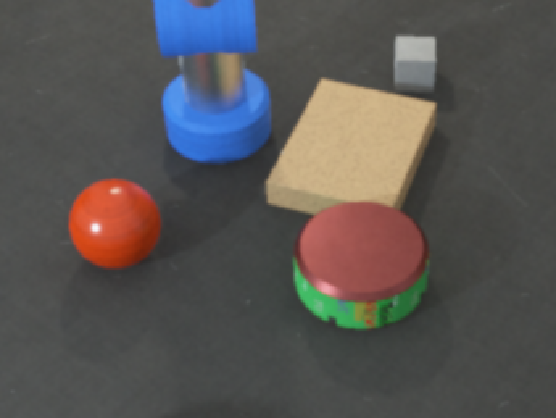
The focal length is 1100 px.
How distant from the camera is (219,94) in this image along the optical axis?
763mm

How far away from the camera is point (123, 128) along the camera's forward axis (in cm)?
82.1

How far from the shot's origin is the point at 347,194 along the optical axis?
0.73m

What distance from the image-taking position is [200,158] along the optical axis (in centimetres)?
78.6

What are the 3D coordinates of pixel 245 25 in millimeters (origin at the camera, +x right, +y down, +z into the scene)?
(-20, -118, 716)

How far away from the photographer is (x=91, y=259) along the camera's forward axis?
2.303 ft

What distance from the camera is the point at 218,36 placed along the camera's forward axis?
719mm

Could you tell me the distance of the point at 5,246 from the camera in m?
0.74

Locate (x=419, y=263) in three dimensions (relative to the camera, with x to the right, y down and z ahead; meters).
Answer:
(0.087, 0.034, 0.670)

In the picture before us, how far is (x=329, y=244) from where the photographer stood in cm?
68.4

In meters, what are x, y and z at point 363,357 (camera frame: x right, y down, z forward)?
(0.052, 0.091, 0.665)

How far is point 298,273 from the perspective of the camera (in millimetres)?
679
